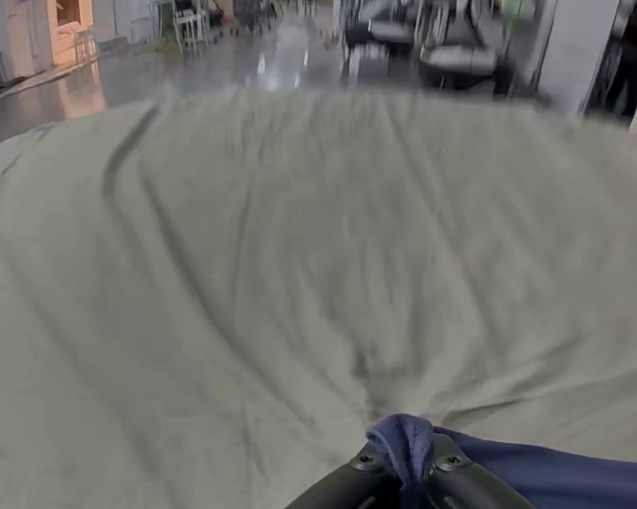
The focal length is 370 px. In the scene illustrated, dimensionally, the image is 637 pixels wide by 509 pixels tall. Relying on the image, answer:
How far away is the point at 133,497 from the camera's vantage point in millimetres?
187

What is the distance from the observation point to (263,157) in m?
0.52

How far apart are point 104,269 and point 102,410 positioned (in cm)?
15.8

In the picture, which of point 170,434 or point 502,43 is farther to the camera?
point 502,43

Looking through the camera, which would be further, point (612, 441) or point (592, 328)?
point (592, 328)

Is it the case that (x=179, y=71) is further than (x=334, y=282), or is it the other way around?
(x=179, y=71)

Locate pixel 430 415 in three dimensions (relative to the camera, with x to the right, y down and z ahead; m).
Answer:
(0.073, 0.111, 0.226)

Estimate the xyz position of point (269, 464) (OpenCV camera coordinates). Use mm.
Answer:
(-37, 129, 206)

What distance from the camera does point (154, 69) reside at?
376.6 centimetres

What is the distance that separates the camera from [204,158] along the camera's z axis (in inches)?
20.58

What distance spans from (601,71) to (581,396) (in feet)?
9.26

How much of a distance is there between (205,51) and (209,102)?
4.36 metres

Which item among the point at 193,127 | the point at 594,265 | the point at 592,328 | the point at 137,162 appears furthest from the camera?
the point at 193,127

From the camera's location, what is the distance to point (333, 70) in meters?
3.18

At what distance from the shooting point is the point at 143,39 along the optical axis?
5.27 meters

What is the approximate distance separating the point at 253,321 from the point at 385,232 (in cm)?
16.7

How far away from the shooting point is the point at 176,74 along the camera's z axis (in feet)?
11.26

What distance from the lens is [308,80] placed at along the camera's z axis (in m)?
2.96

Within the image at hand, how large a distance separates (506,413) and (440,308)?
0.353 feet

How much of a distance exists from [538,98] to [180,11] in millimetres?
5092

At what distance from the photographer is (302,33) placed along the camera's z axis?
486.0cm

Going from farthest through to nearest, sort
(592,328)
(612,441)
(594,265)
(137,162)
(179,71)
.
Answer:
(179,71) → (137,162) → (594,265) → (592,328) → (612,441)

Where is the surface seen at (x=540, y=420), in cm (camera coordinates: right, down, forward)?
(15.6, 12.2, 21.3)
